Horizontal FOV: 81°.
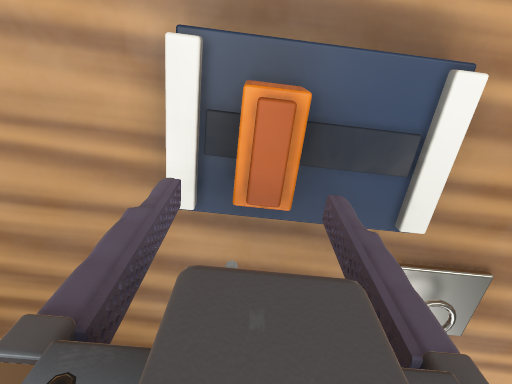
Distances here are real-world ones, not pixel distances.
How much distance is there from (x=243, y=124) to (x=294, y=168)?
0.04 metres

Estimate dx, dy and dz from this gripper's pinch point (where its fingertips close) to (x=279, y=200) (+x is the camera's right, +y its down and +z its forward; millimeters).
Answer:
(15, 0, 3)

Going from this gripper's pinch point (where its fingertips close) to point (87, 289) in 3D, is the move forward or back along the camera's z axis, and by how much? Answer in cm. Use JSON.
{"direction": "back", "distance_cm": 8.6}

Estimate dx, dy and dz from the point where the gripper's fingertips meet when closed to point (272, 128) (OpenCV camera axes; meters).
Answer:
(0.010, -0.037, -0.014)

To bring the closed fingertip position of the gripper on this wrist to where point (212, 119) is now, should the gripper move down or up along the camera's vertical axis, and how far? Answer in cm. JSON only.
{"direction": "up", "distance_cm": 5.0}

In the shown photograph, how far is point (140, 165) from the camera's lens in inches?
9.52

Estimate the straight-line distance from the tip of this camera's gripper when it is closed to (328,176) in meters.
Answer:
0.07

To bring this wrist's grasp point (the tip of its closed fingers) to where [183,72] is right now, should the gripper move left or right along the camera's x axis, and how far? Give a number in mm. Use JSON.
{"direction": "left", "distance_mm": 41}

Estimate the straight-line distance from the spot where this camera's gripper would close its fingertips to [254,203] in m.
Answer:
0.004

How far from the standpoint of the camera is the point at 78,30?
0.20 meters

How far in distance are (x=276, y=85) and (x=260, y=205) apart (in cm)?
6.8

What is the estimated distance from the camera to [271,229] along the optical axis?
266mm

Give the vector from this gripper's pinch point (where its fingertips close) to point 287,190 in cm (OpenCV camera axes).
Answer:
(2.0, -0.6, 0.8)

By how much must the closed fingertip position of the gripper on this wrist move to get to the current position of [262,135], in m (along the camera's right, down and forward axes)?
(0.005, -0.034, -0.013)

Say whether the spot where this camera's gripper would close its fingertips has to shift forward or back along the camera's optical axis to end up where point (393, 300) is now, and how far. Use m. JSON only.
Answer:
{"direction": "back", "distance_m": 0.075}

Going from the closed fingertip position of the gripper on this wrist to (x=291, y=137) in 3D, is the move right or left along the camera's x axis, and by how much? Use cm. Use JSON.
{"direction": "right", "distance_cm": 2.0}

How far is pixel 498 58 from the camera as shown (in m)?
0.21

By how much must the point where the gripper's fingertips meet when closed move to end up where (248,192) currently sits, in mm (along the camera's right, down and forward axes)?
(-3, -4, 1)

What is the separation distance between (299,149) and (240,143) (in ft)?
0.11

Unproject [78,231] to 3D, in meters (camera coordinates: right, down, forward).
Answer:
(-0.158, 0.035, 0.267)
